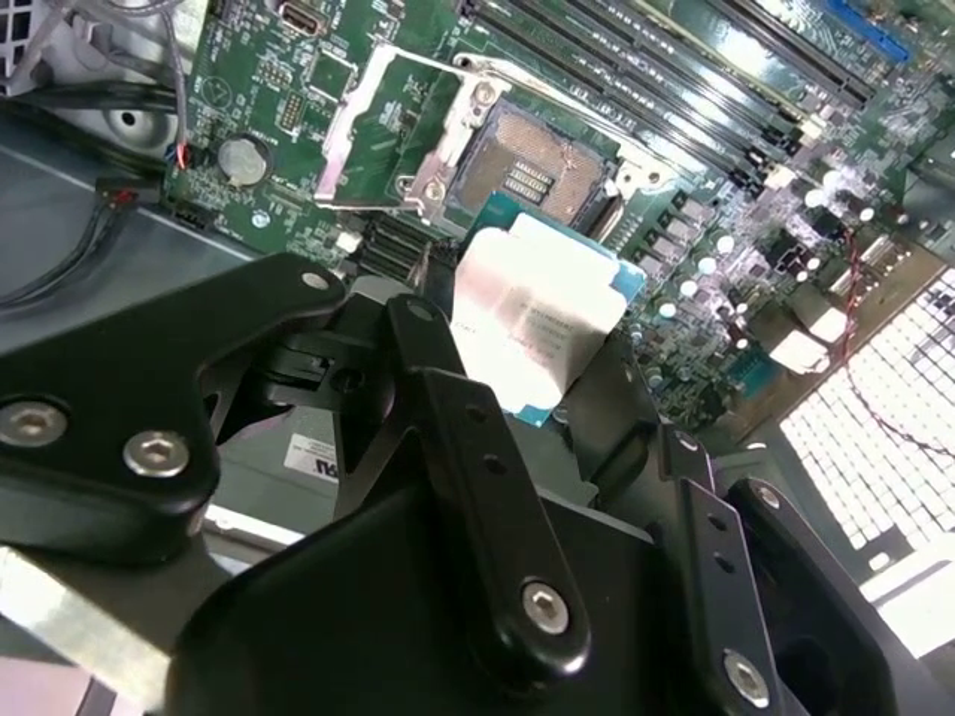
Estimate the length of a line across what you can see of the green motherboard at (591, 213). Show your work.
Physical size: about 32.8 cm
Edges: (175, 213), (903, 213)
Size in the image = 903 - 175 = 728 px
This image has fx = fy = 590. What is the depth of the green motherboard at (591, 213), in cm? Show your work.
Depth = focal length * physical size / size in the image = 590 * 32.8 / 728 = 26.6 cm
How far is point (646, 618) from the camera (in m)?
0.08
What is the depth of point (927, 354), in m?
0.24
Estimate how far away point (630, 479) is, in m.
0.12
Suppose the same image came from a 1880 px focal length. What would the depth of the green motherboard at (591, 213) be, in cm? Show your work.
Depth = focal length * physical size / size in the image = 1880 * 32.8 / 728 = 84.7 cm
